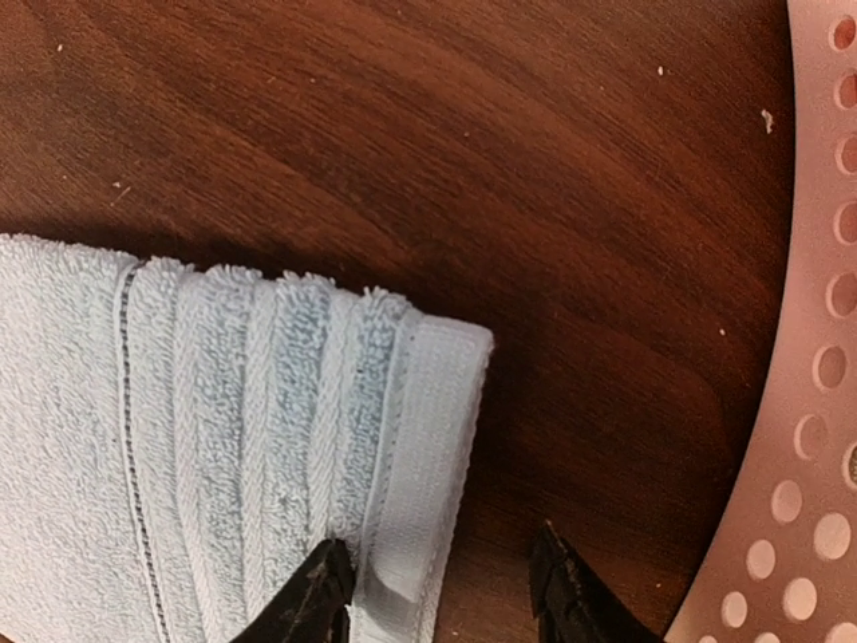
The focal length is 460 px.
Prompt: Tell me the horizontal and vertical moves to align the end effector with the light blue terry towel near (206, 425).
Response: Move the gripper 48 mm left and 34 mm up.

